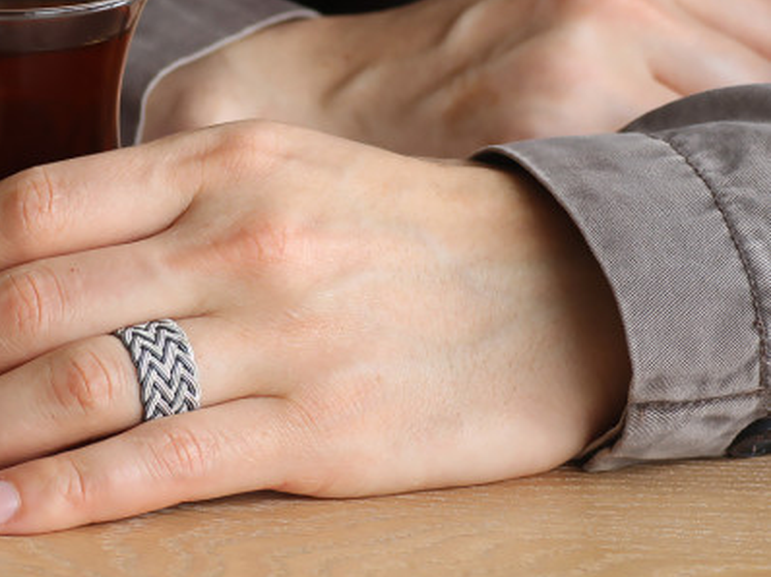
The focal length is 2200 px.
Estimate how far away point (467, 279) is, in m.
0.505
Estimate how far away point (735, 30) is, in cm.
63.3
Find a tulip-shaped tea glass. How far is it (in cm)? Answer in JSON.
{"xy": [4, 57], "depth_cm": 48.7}
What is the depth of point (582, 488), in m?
0.500
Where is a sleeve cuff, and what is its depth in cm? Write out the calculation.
Location: (663, 291)
Edges: (609, 136), (717, 454)
Size in pixels = √((717 − 609)² + (454 − 136)²) = 336 px
Real size ≈ 7.6 cm
Depth = focal length × real size ÷ size in pixels = 2200 × 7.6 ÷ 336 = 49.8 cm
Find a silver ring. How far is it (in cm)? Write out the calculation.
Location: (163, 368)
Edges: (146, 322), (181, 413)
Size in pixels = √((181 − 146)² + (413 − 322)²) = 97 px
Real size ≈ 2.1 cm
Depth = focal length × real size ÷ size in pixels = 2200 × 2.1 ÷ 97 = 47.6 cm
